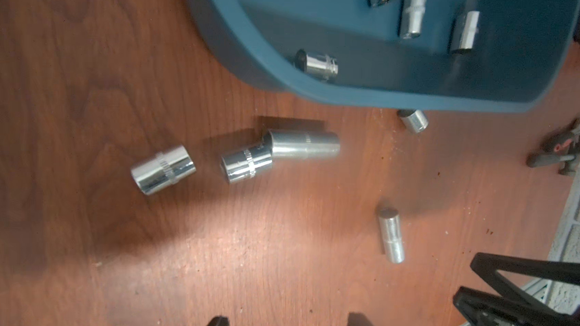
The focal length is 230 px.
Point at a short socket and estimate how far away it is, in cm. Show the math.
Position in the image: (250, 162)
Endpoints: (224, 171), (271, 155)
Span in pixels = sqrt((271 - 224)^2 + (171 - 155)^2) = 50 px
Physical span: about 2.6 cm
Distance = focal length * physical span / span in pixels = 230 * 2.6 / 50 = 12.0 cm
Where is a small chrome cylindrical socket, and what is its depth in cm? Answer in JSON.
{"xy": [156, 173], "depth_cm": 10.4}
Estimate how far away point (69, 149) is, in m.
0.10
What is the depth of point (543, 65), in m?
0.16
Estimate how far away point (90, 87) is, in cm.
9.9
